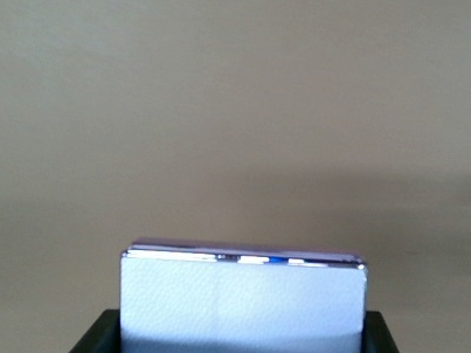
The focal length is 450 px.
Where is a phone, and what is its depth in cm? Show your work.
Pixel: (241, 336)
Edge pixels: (122, 340), (360, 340)
Apparent span = 360 - 122 = 238 px
True span: about 7.2 cm
Depth = focal length * true span / apparent span = 450 * 7.2 / 238 = 13.6 cm
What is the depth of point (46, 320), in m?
0.43
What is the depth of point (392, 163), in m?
0.43
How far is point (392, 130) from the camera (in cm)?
42.5
